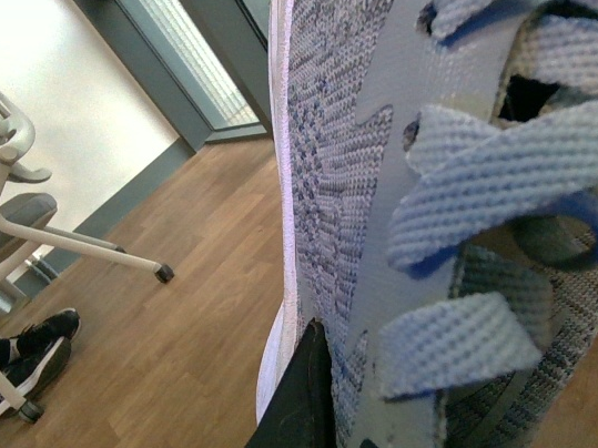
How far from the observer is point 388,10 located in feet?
0.231

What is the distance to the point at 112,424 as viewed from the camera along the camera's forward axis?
942 mm

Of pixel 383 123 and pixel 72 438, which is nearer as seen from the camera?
pixel 383 123

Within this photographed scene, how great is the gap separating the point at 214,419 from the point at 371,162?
0.835m

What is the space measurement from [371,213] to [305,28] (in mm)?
49

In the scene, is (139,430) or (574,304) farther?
(139,430)

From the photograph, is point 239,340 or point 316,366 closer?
point 316,366

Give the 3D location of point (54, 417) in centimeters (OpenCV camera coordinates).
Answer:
(-61.3, 48.6, 107.5)

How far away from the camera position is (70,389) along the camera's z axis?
1141 mm

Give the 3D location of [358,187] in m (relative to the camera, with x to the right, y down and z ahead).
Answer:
(0.009, -0.006, 0.071)

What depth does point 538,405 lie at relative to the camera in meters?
0.079

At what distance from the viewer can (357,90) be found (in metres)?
0.074

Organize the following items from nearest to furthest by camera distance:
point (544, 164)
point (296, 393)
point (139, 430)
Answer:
point (544, 164)
point (296, 393)
point (139, 430)

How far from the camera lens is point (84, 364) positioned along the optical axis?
121.0cm

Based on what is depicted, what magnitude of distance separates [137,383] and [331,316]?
1.073m

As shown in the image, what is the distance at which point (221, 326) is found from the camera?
102.5 cm

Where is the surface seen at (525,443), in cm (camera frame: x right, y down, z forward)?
(4.3, 4.1, 8.2)

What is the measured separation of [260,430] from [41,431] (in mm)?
1263

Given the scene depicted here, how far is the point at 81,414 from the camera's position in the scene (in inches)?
40.37

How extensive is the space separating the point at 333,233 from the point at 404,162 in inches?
0.76

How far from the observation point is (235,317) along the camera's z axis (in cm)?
102.5

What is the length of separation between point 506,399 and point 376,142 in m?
0.051

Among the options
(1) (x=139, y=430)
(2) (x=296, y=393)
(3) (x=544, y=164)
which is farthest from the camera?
(1) (x=139, y=430)
